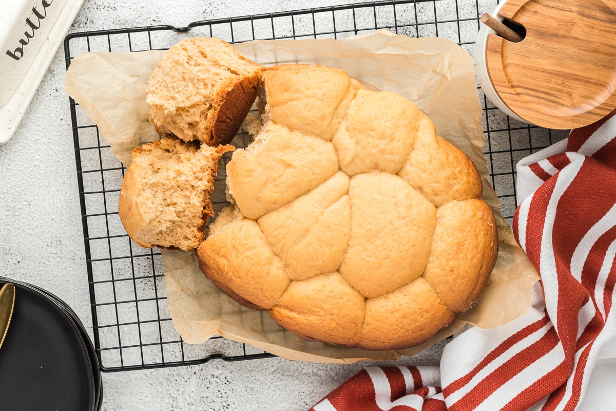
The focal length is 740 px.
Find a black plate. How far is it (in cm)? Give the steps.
Pixel: (82, 334)
Opposite edges: (1, 277), (99, 408)
Size in pixels = √((99 - 1)² + (408 - 277)²) = 164 px
True size ≈ 13.9 cm
Depth = focal length × true size / size in pixels = 740 × 13.9 / 164 = 62.7 cm
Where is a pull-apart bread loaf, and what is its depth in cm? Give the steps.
Pixel: (350, 215)
Opposite edges: (258, 133), (458, 311)
Size in pixels = √((458 - 258)² + (311 - 133)²) = 268 px
True size ≈ 20.2 cm
Depth = focal length × true size / size in pixels = 740 × 20.2 / 268 = 55.8 cm
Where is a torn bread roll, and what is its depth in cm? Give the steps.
Pixel: (202, 91)
Opposite edges: (150, 120), (252, 61)
Size in pixels = √((252 - 150)² + (120 - 61)²) = 118 px
True size ≈ 9.1 cm
Depth = focal length × true size / size in pixels = 740 × 9.1 / 118 = 57.1 cm
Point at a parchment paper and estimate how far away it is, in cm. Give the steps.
Pixel: (375, 71)
Opposite edges: (68, 93), (497, 200)
Size in pixels = √((497 - 68)² + (200 - 93)²) = 442 px
True size ≈ 36.6 cm
Depth = focal length × true size / size in pixels = 740 × 36.6 / 442 = 61.3 cm
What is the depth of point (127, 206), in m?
0.570
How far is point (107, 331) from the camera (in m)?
0.661
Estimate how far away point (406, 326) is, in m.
0.573
